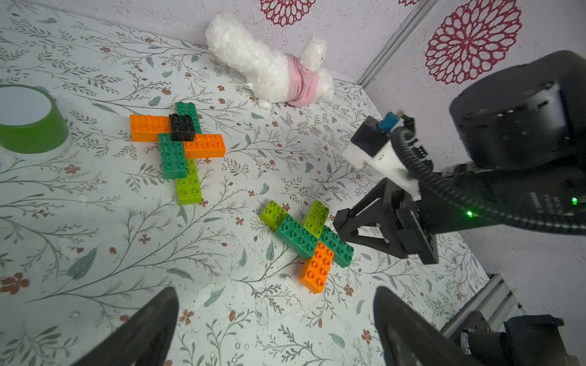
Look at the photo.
Checking: how far is the surface at [255, 203] from my camera right now, in millimetres? A rough figure will do. Just the number.
Answer: 354
distance from the surface at [255, 203] to the surface at [61, 125], in millimetres? A rough figure will do. Just the number.
Answer: 268
What margin of depth does the surface at [337, 288] have over the surface at [61, 125], in millimetres? A rough figure will do. Just the number.
Answer: 90
From the camera's point of view, is the surface at [131, 238] or the surface at [50, 320] farther away?
Answer: surface at [131, 238]
